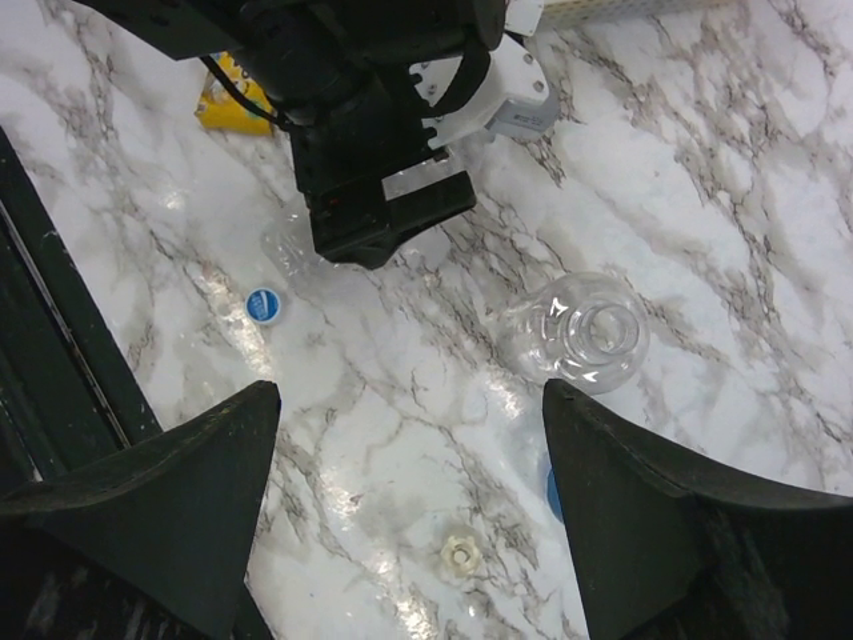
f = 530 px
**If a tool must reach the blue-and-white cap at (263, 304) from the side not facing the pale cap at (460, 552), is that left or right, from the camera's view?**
left

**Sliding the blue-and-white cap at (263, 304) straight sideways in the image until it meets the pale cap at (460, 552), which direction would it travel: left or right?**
right

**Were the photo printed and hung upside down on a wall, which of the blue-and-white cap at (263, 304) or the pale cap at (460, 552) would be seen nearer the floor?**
the blue-and-white cap

